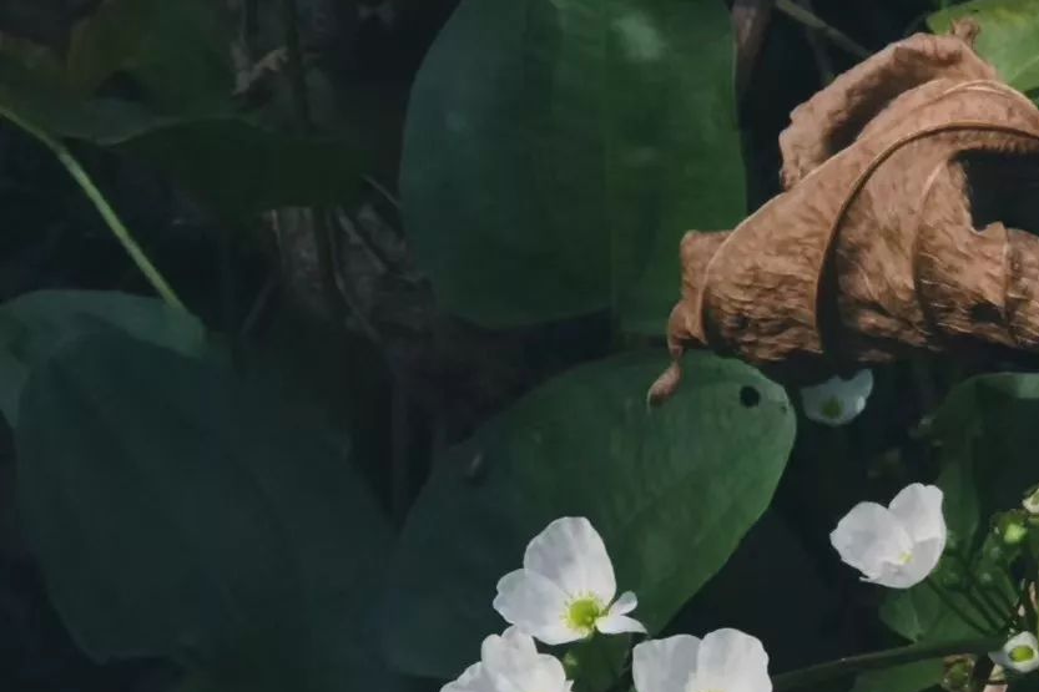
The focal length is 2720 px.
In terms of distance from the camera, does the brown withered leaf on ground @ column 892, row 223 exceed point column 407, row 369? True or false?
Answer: False
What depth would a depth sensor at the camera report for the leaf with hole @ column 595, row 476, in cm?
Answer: Approx. 68.5cm
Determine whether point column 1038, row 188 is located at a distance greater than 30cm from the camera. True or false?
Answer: True
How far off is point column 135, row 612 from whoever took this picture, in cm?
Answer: Approx. 69.6cm
